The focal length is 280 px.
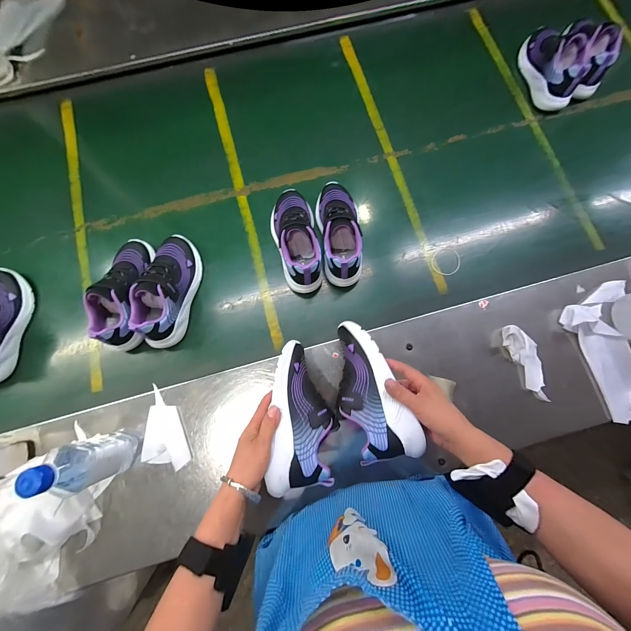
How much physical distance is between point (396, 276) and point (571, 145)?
80.1cm

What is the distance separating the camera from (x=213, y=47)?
669 mm

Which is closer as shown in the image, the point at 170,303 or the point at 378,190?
the point at 170,303

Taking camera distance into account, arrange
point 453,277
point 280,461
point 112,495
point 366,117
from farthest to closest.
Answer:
1. point 366,117
2. point 453,277
3. point 112,495
4. point 280,461

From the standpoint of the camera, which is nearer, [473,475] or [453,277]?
[473,475]

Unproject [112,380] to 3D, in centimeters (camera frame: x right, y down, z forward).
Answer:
(-38.8, 12.3, 53.1)

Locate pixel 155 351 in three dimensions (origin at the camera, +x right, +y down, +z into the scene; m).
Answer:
(-0.317, 0.072, 0.552)

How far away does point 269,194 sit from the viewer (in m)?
0.611

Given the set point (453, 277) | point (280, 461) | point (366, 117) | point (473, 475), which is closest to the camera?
point (473, 475)

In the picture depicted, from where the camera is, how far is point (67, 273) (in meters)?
0.588

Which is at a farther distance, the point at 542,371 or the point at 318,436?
the point at 542,371

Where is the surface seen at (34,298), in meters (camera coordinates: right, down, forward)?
(-0.563, -0.033, 0.556)

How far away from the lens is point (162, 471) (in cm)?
46.8

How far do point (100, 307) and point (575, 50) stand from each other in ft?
3.543

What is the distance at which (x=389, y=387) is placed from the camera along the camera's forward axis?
0.364m

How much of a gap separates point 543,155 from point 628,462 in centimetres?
120.0

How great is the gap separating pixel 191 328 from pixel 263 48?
0.698 meters

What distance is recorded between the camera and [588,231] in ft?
1.925

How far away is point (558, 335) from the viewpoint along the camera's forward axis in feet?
1.707

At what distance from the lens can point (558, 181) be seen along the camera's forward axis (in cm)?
60.1

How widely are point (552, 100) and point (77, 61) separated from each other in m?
1.101

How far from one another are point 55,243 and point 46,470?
1.544ft

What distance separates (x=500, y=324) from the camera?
1.721ft
